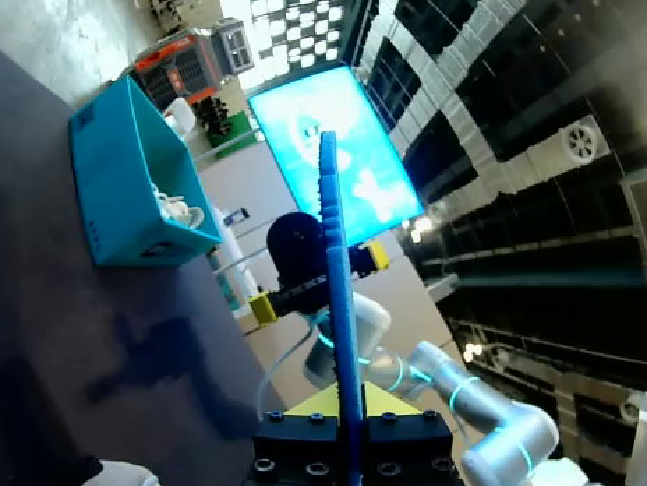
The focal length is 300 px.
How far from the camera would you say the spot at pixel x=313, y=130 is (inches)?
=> 61.5
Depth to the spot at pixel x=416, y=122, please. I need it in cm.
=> 627.0
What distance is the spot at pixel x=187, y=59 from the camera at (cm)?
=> 230.5
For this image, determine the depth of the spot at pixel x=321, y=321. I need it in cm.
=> 47.2
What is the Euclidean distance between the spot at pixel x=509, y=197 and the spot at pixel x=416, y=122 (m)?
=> 2.816
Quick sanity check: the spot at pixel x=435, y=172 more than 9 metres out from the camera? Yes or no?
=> no
